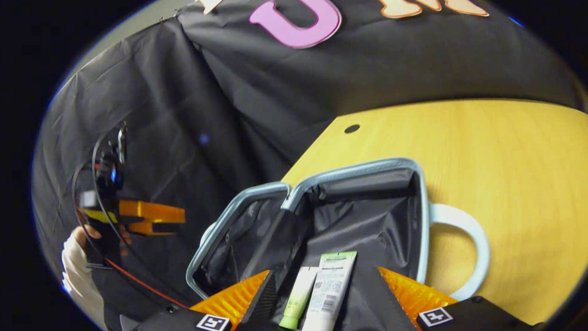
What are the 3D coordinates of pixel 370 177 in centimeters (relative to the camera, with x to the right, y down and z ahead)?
(12.4, 2.1, 29.7)

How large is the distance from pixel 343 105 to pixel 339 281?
0.637m

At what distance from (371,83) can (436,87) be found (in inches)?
8.33

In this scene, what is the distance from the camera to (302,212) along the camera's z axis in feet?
1.129

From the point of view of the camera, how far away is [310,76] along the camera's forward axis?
623mm

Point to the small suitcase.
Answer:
[356, 168]

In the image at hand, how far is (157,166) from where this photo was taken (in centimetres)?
75.5

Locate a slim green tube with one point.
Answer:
[298, 300]

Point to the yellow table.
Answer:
(512, 167)

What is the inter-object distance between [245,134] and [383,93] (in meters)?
0.634

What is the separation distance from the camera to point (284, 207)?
334mm

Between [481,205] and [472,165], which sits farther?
[472,165]

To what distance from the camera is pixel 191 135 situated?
764mm

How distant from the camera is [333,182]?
0.342 meters

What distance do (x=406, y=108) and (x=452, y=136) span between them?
0.247 m

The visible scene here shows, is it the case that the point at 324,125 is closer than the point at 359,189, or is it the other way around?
the point at 359,189

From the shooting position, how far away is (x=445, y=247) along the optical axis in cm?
18.3

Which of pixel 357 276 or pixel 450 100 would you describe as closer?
pixel 357 276

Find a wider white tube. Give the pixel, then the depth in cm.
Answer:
(331, 290), 19.4 cm

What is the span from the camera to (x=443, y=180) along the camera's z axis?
27.3cm

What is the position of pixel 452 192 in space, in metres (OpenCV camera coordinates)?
(0.265, 0.043, 0.243)
